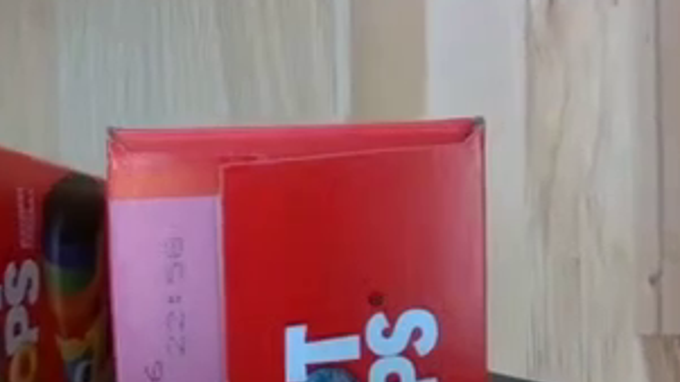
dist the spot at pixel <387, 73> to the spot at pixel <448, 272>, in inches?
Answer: approximately 11.2 inches
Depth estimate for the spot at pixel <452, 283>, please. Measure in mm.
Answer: approximately 85 millimeters
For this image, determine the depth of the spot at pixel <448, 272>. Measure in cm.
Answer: approximately 8.5 centimeters
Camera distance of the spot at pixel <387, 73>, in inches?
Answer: approximately 14.3 inches
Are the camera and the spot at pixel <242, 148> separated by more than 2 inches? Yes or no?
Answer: yes
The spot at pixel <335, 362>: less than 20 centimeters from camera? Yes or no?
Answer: yes
